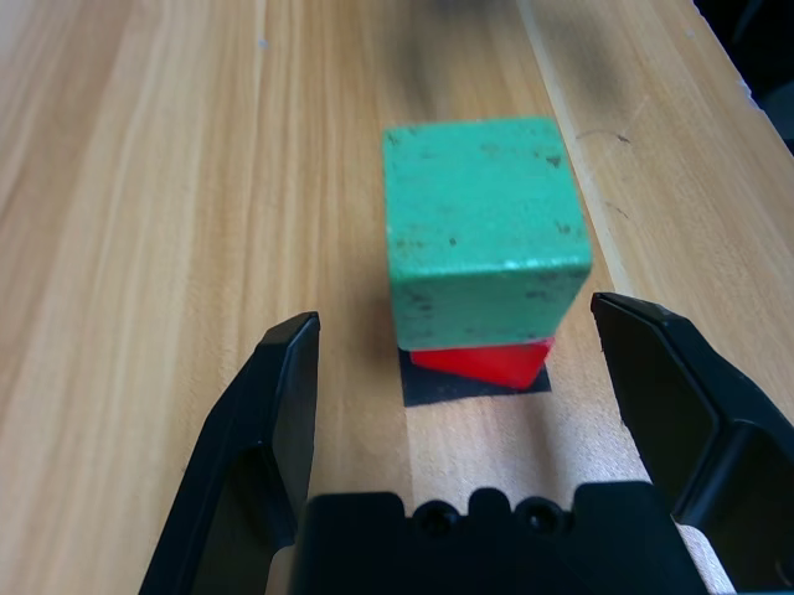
the green block near (x=484, y=228) width, estimated	4.1 centimeters.
the red block near (x=483, y=362) observed depth	15.0 centimeters.
distance between the red block near (x=483, y=362) and the green block near (x=484, y=228)	5.9 centimeters.
